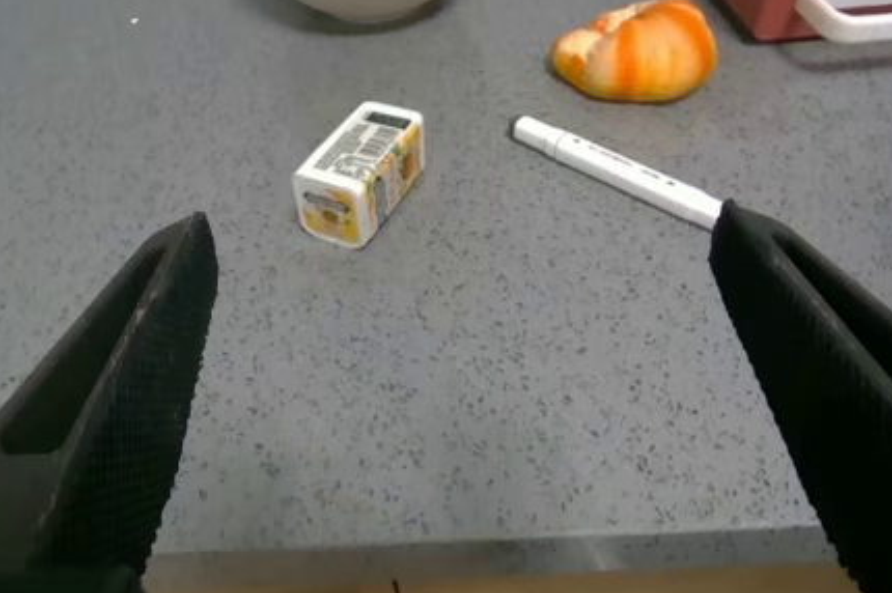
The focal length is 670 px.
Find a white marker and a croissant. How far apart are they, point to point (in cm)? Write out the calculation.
White marker: at (563, 146), depth ≈ 39.5 cm
Croissant: at (642, 57), depth ≈ 41.8 cm
Difference across the image ≈ 8.1 cm
Depth difference = 41.8 − 39.5 = 2.3 cm
Total distance = √(difference across the image² + depth difference²) = √(8.1² + 2.3²) = 8.4 cm
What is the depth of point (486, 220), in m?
0.37
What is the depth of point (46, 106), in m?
0.49
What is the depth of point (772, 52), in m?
0.48
